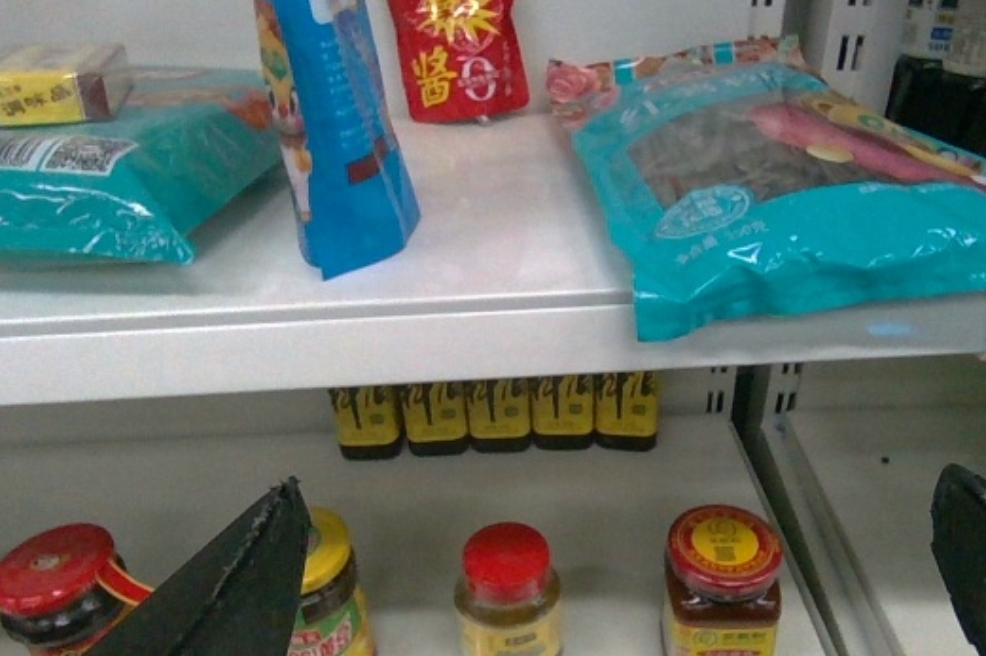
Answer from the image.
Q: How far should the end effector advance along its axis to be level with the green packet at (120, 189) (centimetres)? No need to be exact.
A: 23 cm
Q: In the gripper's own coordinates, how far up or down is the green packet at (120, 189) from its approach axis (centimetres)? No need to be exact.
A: down: 4 cm
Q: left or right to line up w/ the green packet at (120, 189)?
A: left
